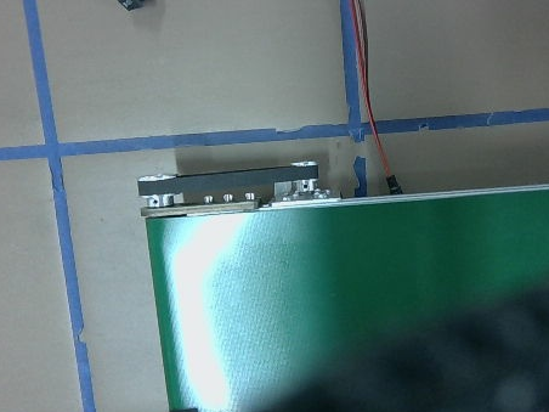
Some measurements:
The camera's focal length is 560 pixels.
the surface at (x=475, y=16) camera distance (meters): 0.42
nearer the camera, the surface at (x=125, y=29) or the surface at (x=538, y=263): surface at (x=538, y=263)
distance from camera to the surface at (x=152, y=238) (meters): 0.39
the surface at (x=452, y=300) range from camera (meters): 0.38
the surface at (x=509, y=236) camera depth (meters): 0.37
